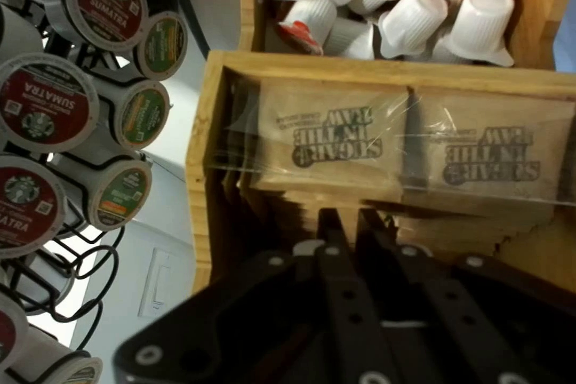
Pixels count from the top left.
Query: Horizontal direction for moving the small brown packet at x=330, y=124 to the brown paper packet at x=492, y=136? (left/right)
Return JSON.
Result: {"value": "right"}
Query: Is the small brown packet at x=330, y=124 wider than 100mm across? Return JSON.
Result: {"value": false}
